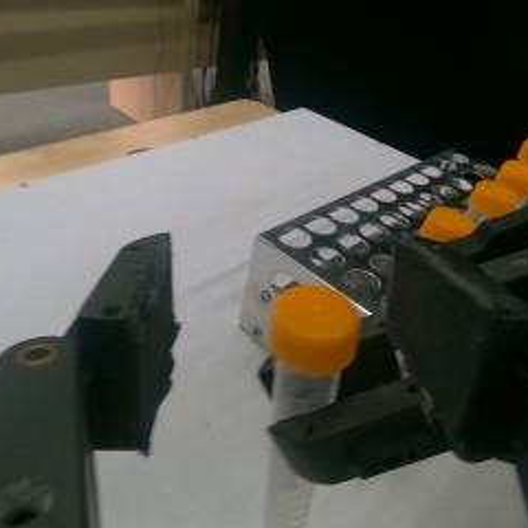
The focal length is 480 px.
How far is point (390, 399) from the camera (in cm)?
11.4
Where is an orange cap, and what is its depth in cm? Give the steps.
Position in the image: (315, 317)
Edge pixels: (271, 331), (359, 331)
Apparent span = 359 - 271 = 88 px
Real span ≈ 2.0 cm
Distance from the camera = focal length * real span / apparent span = 480 * 2.0 / 88 = 10.9 cm
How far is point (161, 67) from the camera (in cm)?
170.1
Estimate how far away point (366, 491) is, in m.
0.24
